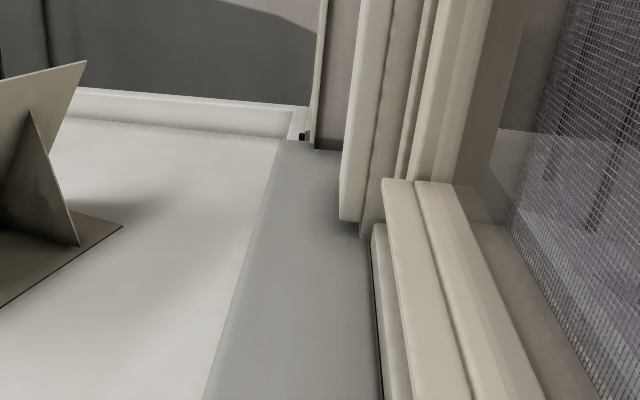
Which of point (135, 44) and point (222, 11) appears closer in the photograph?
point (222, 11)

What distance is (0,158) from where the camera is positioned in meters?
0.764

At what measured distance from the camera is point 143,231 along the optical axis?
2.868 ft

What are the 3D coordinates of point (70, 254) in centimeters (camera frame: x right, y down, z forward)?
(-36.8, 8.0, 79.2)

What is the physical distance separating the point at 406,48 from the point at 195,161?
81.9 centimetres

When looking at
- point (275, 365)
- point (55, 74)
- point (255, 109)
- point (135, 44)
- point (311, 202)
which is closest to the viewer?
point (275, 365)

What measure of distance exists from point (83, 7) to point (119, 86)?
30.6cm

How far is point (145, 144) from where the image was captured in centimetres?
120.4

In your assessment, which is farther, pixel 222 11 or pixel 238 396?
pixel 222 11

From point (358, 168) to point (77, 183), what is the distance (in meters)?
0.742

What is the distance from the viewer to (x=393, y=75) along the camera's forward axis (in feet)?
1.334

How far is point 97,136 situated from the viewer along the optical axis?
1219 mm

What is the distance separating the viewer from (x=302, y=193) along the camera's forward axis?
0.540m

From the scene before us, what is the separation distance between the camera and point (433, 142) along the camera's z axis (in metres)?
0.369

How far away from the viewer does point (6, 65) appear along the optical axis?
2165 mm

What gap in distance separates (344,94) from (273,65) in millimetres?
1021

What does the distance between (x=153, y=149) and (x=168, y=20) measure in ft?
2.816

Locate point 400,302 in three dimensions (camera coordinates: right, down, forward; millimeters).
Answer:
(39, 50, 260)

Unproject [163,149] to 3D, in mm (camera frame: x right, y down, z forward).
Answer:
(-346, -112, 1188)

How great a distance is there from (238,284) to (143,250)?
47.7cm

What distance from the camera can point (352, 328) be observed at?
0.362 metres

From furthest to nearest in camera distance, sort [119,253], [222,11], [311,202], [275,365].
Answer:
1. [222,11]
2. [119,253]
3. [311,202]
4. [275,365]

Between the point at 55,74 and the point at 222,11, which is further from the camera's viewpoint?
the point at 222,11
